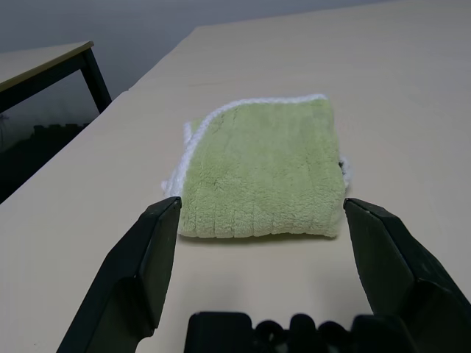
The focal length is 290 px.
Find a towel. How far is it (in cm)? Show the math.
Location: (262, 170)
Edge pixels: (176, 167), (348, 165)
Apparent span = √((348 − 176)² + (167 − 165)²) = 172 px
Real span ≈ 13.2 cm
Depth = focal length × real span / apparent span = 290 × 13.2 / 172 = 22.3 cm
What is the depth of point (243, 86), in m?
0.470
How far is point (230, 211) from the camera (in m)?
0.193
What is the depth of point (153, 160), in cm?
32.1
